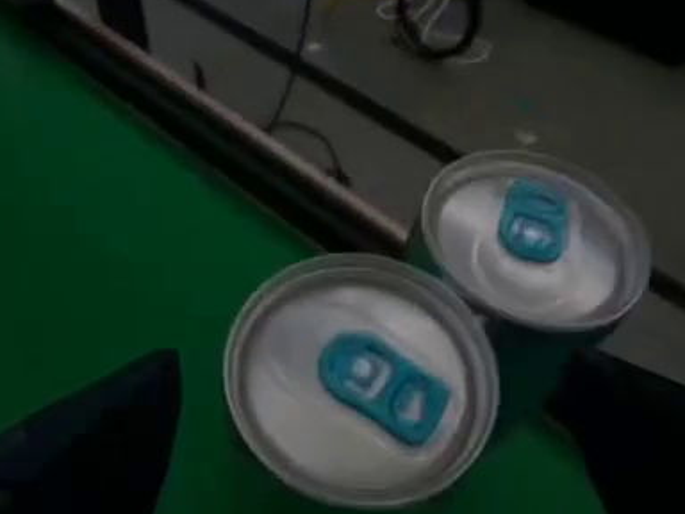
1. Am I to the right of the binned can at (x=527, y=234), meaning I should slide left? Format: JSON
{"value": false}
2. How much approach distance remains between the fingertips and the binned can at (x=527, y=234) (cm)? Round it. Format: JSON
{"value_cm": 3}
